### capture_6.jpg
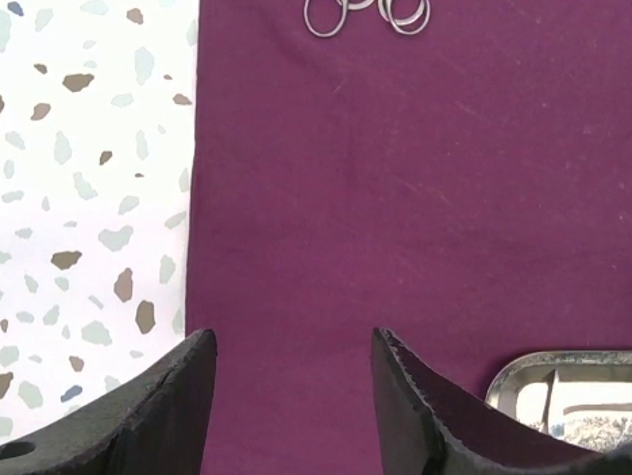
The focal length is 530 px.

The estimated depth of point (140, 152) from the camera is 32 cm.
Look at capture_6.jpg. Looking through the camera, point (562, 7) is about 30 cm away.
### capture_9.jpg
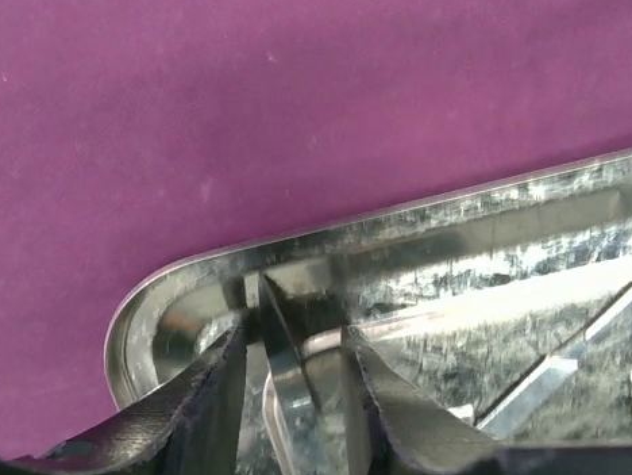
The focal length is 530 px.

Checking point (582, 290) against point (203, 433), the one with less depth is point (203, 433).
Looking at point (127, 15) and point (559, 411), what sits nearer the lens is point (127, 15).
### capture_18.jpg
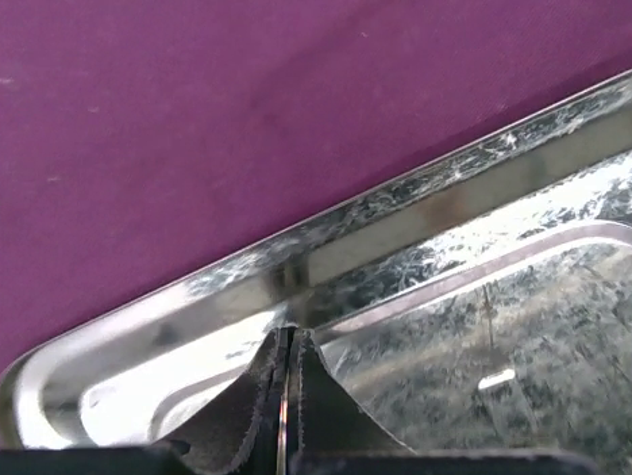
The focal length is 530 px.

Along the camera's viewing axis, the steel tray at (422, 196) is 14 cm out.
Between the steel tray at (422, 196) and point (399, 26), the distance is 4 cm.
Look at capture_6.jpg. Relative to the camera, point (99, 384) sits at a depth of 33 cm.
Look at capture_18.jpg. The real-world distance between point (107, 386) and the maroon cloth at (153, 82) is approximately 10 cm.
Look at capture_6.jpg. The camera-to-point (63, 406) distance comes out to 33 cm.
